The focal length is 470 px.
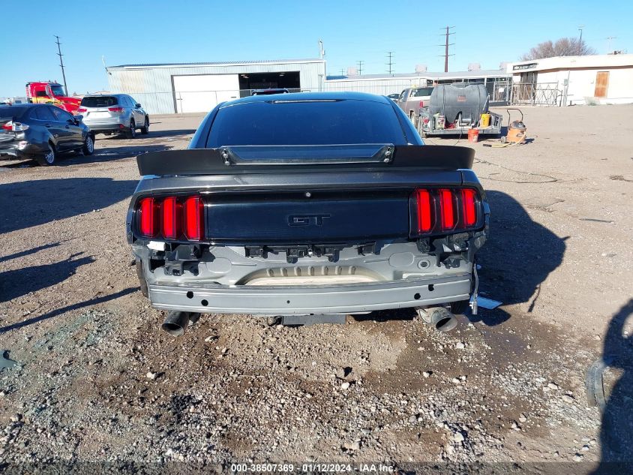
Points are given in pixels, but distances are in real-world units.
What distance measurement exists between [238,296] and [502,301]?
2434mm

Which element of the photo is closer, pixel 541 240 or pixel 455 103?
pixel 541 240

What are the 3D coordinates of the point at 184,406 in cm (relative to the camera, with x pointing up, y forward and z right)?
(-100, 275, -78)

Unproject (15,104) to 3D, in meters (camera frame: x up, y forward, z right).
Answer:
(3.43, 12.06, -7.79)

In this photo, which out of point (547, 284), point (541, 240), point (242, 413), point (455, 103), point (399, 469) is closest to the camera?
point (399, 469)

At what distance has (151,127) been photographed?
28633mm

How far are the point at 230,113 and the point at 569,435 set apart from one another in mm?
3208

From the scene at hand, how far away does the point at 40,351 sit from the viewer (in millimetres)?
3343

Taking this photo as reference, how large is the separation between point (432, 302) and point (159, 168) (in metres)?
1.74

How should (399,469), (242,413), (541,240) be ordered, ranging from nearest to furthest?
1. (399,469)
2. (242,413)
3. (541,240)

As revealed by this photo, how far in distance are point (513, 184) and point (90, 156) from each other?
1241 cm

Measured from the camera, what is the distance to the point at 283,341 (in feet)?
11.4

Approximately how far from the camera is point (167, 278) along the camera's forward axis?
2743 millimetres

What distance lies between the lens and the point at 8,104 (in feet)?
40.2

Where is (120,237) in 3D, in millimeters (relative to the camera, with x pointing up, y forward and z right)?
(0, 5967, -2511)

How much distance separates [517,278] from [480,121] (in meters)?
12.0

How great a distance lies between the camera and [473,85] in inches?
610

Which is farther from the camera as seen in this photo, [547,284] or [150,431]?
[547,284]

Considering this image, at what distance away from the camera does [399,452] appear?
237 cm

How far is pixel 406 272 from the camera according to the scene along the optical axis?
8.98ft

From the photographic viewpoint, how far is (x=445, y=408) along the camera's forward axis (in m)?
2.68

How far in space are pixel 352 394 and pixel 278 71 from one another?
4644 centimetres
